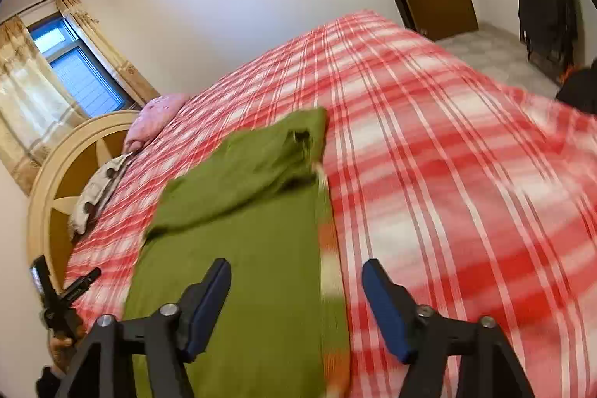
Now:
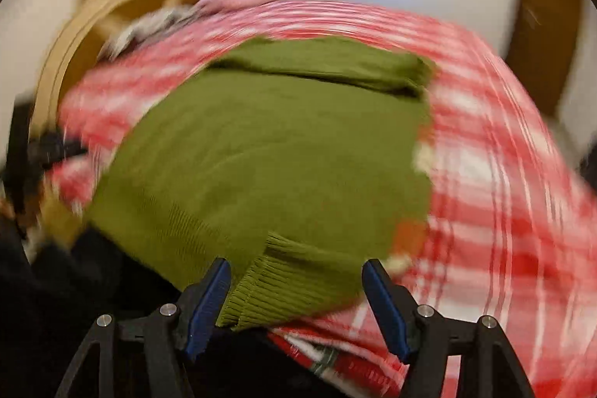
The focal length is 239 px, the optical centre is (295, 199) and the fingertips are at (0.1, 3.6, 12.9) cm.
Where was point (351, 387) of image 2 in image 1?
out of view
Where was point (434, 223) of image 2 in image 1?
[359, 341]
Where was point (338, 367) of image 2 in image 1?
out of view
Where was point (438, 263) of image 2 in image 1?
[376, 376]
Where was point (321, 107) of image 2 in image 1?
[234, 255]
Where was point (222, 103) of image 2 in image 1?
[165, 286]
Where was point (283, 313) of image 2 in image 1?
out of view
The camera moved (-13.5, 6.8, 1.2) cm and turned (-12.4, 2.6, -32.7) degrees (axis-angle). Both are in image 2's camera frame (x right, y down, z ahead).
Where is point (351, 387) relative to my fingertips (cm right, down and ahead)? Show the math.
Same point in image 1: out of view, so can't triangulate
Depth ≈ 11.6 cm
Right of the camera ≈ 3.7 cm
Down from the camera ≈ 12.3 cm
From the fingertips = (right, down, depth) - fingertips = (3.7, 12.3, 11.6) - (0.1, 3.6, 12.9) = (3.6, 8.7, -1.3) cm
Between the fingers? no
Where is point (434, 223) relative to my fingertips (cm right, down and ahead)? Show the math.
Same point in image 1: (359, 341)
Lens distortion: too large to triangulate
Depth ≈ 18.0 cm
Right of the camera ≈ 12.0 cm
Down from the camera ≈ 2.1 cm
From the fingertips = (right, down, depth) - fingertips = (12.0, 2.1, 18.0) - (0.1, 3.6, 12.9) = (11.9, -1.5, 5.1) cm
Between the fingers? no
